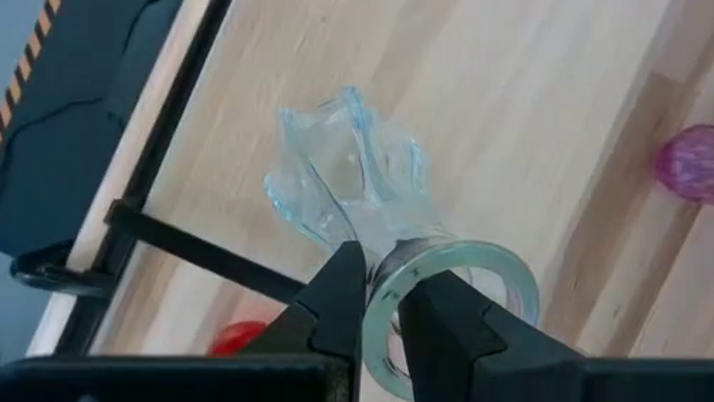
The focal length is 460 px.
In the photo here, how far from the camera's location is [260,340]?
0.063m

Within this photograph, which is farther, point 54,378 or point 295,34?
point 295,34

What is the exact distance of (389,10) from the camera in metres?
0.222

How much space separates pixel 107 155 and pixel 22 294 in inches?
17.36

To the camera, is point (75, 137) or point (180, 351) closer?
point (180, 351)

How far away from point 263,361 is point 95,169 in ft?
4.253

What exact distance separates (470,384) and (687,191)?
0.380 meters

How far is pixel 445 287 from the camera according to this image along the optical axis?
0.082 m

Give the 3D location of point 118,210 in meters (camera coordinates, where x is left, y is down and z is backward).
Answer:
(0.102, 0.004, -0.192)

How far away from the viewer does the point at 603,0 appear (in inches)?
8.85

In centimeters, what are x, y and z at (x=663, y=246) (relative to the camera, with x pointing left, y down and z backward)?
(-25.3, 3.7, -38.6)

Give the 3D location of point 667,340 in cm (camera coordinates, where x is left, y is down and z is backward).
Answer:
(-25.8, 11.5, -39.1)

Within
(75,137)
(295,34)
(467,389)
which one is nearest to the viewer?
(467,389)

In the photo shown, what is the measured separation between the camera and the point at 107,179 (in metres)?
0.365

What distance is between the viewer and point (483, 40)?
8.85 inches

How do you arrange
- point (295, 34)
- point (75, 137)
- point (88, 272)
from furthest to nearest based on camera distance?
point (75, 137), point (88, 272), point (295, 34)

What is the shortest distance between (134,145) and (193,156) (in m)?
0.171

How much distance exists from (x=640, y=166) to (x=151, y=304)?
1.368ft

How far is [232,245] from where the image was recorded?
0.226 m

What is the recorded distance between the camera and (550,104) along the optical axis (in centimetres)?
22.8

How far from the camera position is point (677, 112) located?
379 mm

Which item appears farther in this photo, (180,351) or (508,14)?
(180,351)

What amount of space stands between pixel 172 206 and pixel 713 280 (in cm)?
42.5
